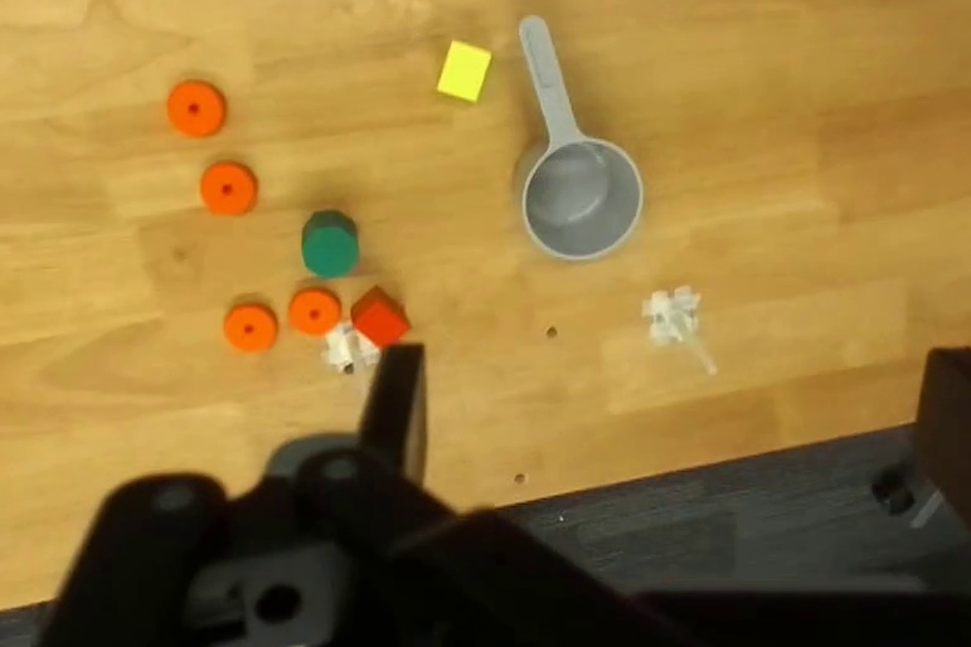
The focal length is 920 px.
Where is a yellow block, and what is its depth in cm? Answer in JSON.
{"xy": [464, 69], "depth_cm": 61.9}
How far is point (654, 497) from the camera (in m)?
1.695
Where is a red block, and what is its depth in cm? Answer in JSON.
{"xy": [379, 321], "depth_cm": 66.2}
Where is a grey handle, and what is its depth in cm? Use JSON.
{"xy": [564, 132], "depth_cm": 61.5}
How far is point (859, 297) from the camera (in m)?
0.771
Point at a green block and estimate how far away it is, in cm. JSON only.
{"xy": [329, 243], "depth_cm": 63.0}
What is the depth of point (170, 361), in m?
0.683
